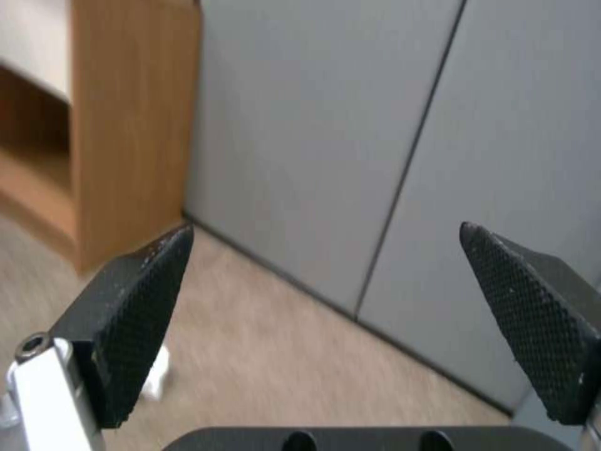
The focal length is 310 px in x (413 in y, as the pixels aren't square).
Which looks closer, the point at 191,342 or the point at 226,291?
the point at 191,342

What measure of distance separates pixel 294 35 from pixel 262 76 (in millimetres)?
104

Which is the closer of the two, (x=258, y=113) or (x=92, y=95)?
(x=92, y=95)

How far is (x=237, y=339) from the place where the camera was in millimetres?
647

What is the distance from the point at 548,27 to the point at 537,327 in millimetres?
631

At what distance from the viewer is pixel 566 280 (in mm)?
82

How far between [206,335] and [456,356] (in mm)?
593

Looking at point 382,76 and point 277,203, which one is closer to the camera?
point 382,76

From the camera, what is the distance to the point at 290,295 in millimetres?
808

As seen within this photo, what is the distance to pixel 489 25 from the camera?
0.550 metres

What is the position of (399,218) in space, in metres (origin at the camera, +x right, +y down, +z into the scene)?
(0.227, -0.010, 0.705)

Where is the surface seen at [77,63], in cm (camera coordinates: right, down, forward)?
(-36.1, -19.6, 49.2)

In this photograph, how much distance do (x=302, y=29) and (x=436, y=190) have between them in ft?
1.285

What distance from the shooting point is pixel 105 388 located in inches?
2.71

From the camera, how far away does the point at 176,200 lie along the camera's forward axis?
871mm

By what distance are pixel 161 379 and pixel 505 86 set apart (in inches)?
28.83

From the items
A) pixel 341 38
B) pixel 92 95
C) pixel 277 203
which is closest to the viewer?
pixel 92 95

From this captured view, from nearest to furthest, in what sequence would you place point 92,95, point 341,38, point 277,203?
1. point 92,95
2. point 341,38
3. point 277,203

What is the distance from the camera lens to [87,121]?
1.782ft

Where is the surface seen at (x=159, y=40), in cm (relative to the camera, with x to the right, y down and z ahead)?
(-29.3, -28.7, 63.3)

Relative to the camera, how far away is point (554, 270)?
3.37 inches

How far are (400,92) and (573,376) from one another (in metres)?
0.621

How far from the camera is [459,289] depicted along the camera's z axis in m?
0.698
